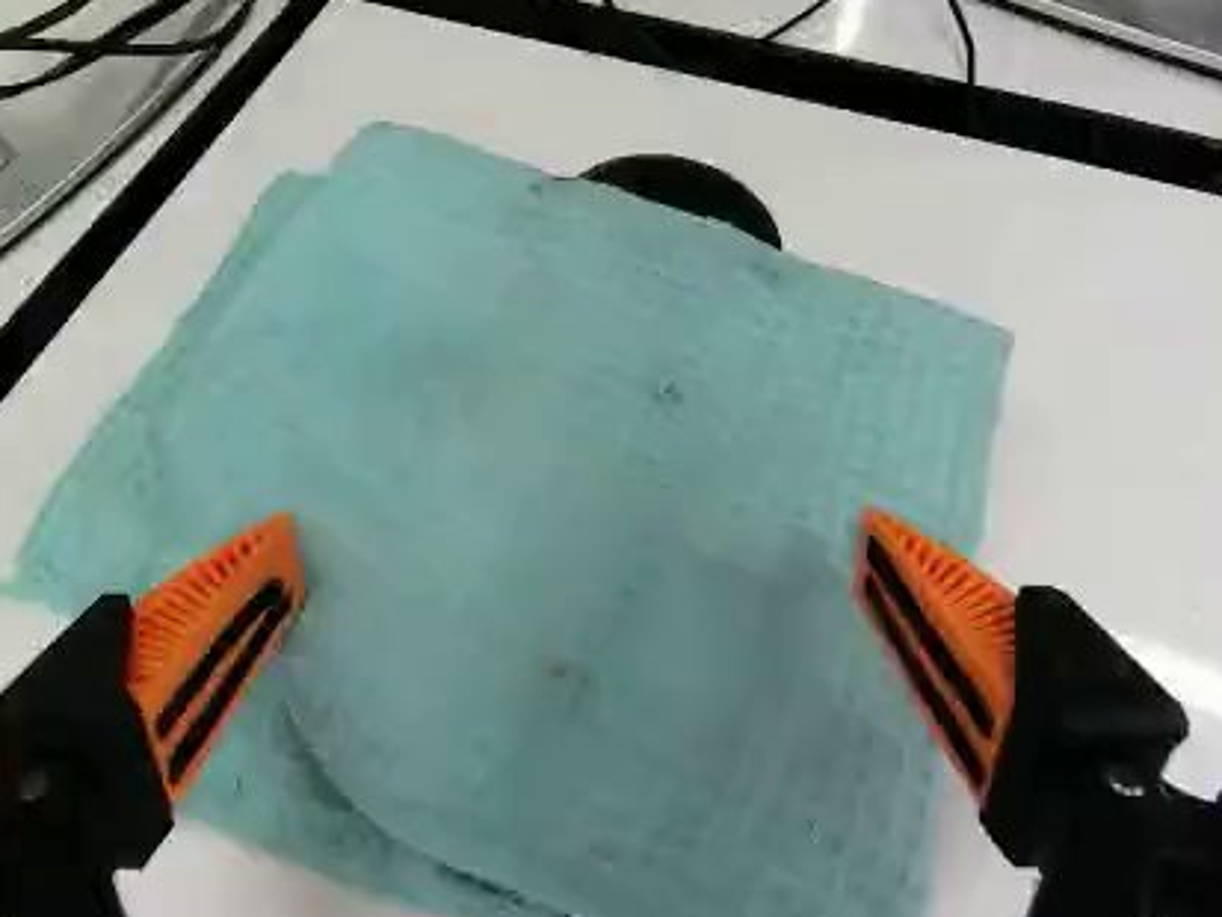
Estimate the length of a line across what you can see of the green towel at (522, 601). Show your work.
Real size: about 20.4 cm
Edges: (415, 904), (661, 210)
Size in the image = sqrt((661 - 415)^2 + (904 - 210)^2) = 736 px
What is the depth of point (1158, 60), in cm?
30.4
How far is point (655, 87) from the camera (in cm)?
30.4
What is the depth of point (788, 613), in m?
0.180
